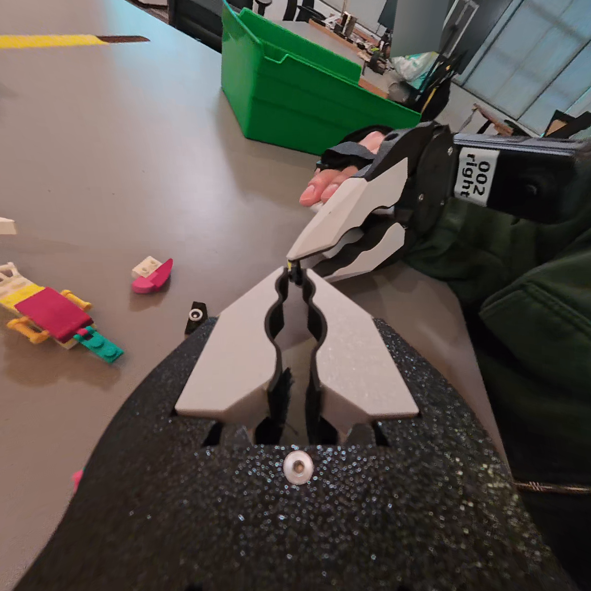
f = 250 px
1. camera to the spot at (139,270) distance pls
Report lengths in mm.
161 millimetres
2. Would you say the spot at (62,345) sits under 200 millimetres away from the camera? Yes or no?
Yes
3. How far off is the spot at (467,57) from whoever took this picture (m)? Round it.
4.02 metres
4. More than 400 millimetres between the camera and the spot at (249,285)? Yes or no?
No
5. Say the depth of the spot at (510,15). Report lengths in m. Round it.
4.10 metres
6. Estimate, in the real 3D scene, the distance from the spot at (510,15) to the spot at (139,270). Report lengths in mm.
7079 millimetres
